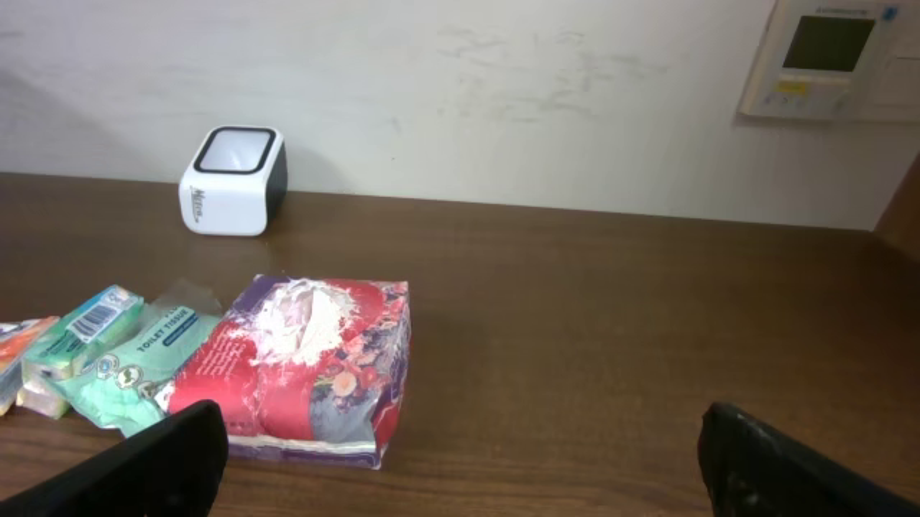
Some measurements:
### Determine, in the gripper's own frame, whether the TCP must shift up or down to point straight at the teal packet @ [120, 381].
down

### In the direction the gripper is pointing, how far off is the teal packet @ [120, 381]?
135 mm

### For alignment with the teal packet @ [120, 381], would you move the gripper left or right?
left

